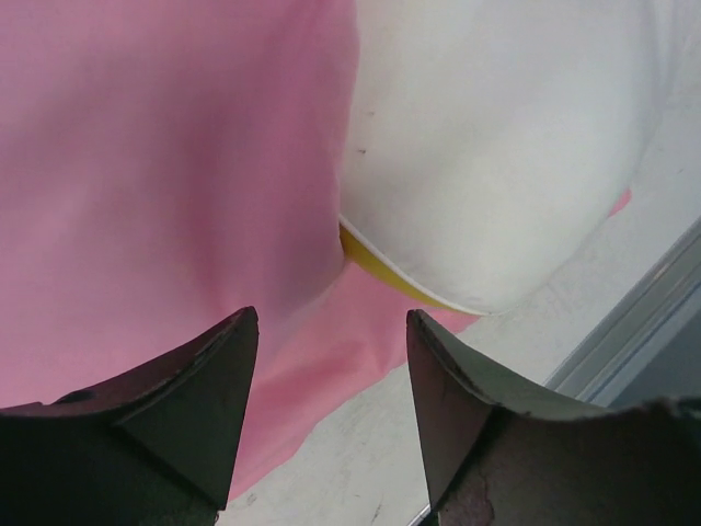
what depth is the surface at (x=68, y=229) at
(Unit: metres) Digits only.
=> 0.194
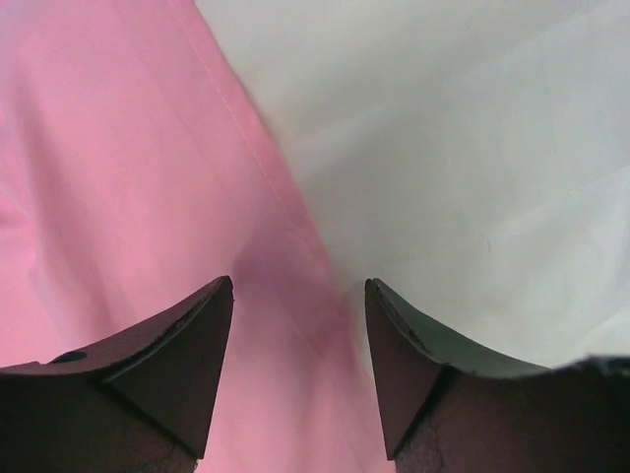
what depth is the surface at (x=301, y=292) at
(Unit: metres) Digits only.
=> 0.165
